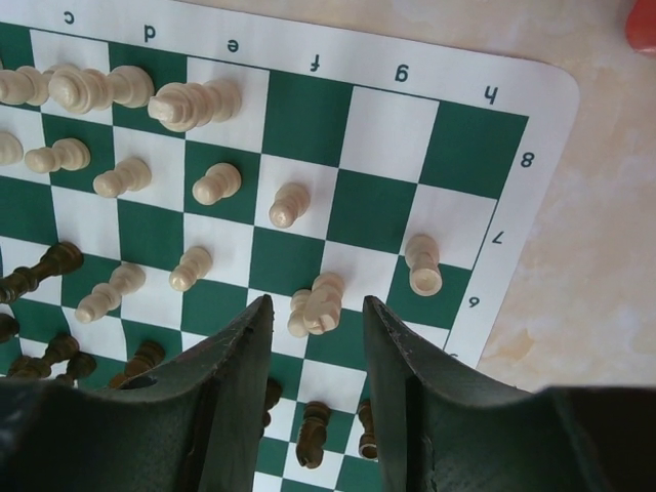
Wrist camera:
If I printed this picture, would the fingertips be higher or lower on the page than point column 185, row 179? Lower.
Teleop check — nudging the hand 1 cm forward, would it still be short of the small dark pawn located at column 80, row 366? Yes.
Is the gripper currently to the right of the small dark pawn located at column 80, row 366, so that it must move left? Yes.
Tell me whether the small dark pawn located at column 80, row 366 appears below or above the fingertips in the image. Below.
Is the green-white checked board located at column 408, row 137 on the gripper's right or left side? Right.
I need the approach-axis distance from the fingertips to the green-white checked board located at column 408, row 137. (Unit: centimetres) 7.1 cm.
